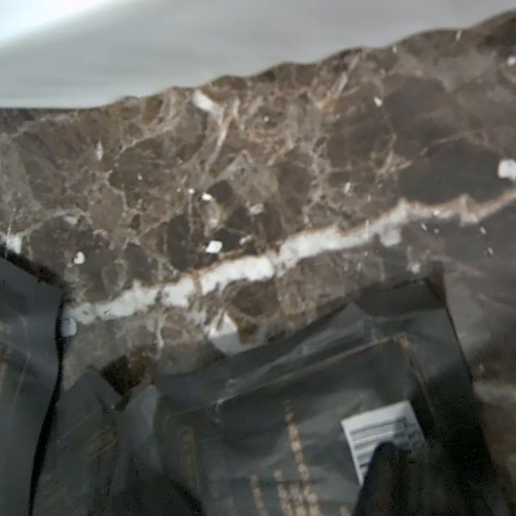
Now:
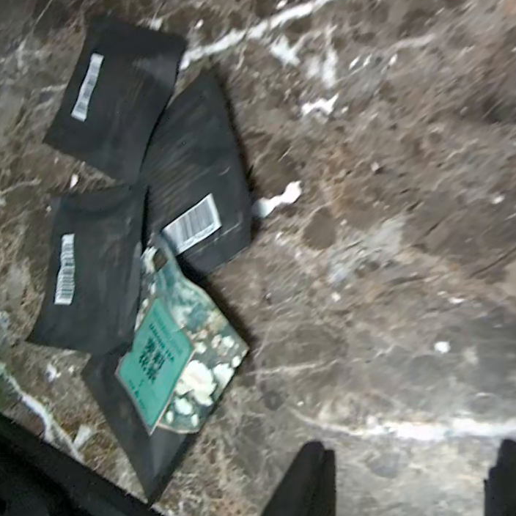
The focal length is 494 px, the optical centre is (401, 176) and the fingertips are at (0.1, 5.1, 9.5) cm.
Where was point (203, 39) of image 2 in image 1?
[90, 288]
